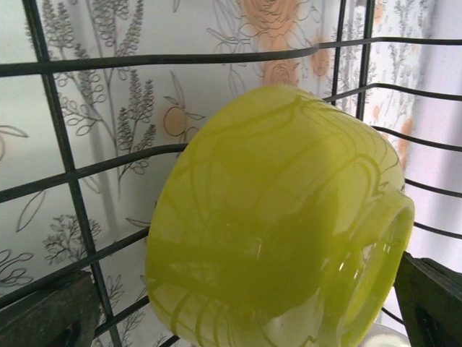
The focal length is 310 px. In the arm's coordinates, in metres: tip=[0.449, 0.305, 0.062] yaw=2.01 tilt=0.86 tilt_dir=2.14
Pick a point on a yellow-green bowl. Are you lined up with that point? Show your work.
Yellow-green bowl: at (281, 224)
Going straight down, the gripper lands at: (245, 286)
Gap right in the picture ≈ 0.001 m
Gap up in the picture ≈ 0.026 m
Picture right, in the arm's axes = (cos(yaw), sin(yaw)) = (cos(2.01), sin(2.01)) = (-0.425, 0.905)
Picture up, in the arm's axes = (-sin(yaw), cos(yaw)) = (-0.905, -0.425)
Move = gap right × picture right + gap up × picture up = 0.001 × (-0.425, 0.905) + 0.026 × (-0.905, -0.425) = (-0.024, -0.010) m
New position = tip + move = (0.449, 0.305) + (-0.024, -0.010) = (0.425, 0.295) m
Distance to move = √((-0.024)² + (-0.010)²) = 0.026 m
Lined up (within 0.02 m)? 0.026 ≥ 0.02, so no
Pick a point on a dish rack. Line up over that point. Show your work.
Dish rack: at (45, 68)
Going straight down, the gripper lands at: (245, 286)
Gap right in the picture ≈ -0.027 m
Gap up in the picture ≈ 0.065 m
Picture right, in the arm's axes = (cos(yaw), sin(yaw)) = (cos(2.01), sin(2.01)) = (-0.425, 0.905)
Picture up, in the arm's axes = (-sin(yaw), cos(yaw)) = (-0.905, -0.425)
Move = gap right × picture right + gap up × picture up = -0.027 × (-0.425, 0.905) + 0.065 × (-0.905, -0.425) = (-0.047, -0.052) m
New position = tip + move = (0.449, 0.305) + (-0.047, -0.052) = (0.402, 0.253) m
Distance to move = √((-0.047)² + (-0.052)²) = 0.070 m
Lined up before moving (within 0.02 m)? 0.070 ≥ 0.02, so no
